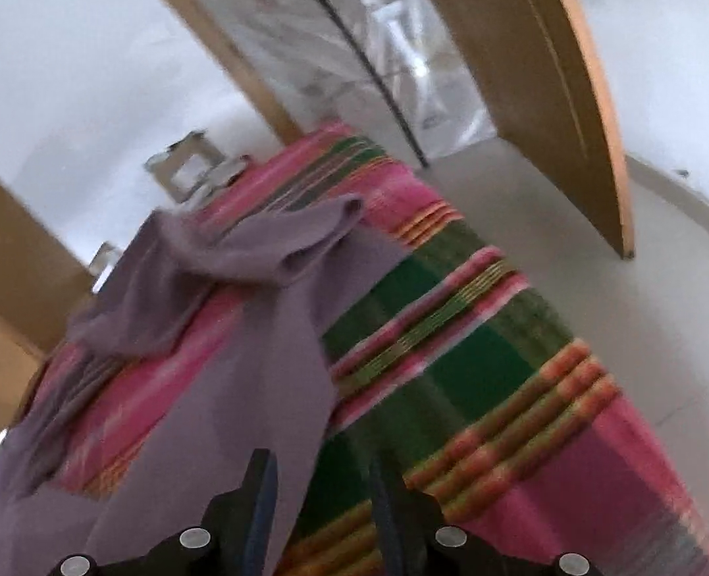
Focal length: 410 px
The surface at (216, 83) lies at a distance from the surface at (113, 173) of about 50.6 cm.
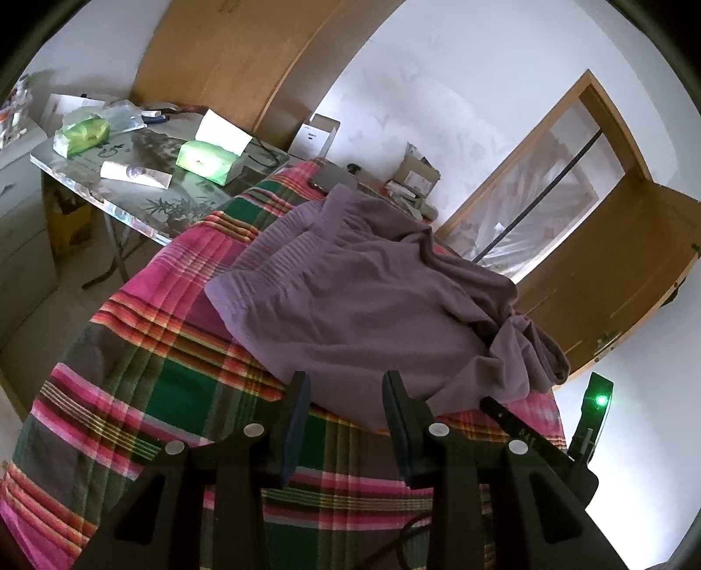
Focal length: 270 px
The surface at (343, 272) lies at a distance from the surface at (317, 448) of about 15.8 cm.
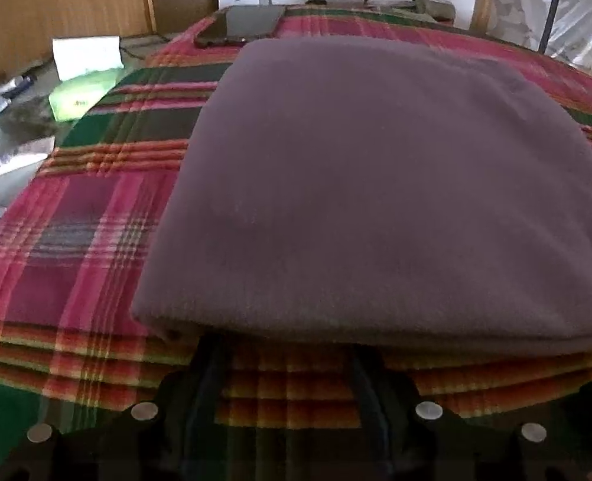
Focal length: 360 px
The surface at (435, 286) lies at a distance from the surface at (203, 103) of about 20.5 cm.
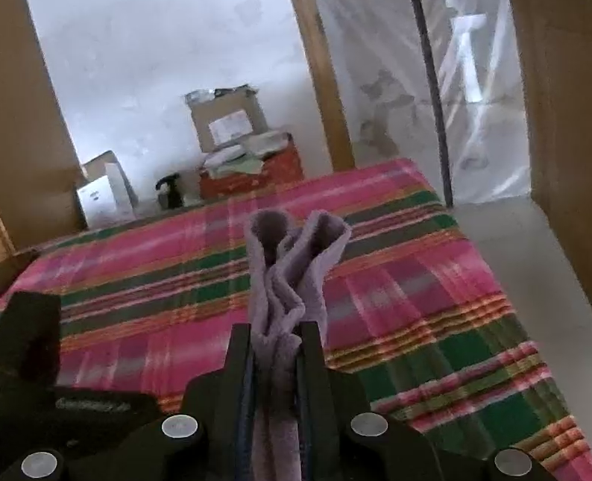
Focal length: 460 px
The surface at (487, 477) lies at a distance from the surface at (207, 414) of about 5.3 cm.
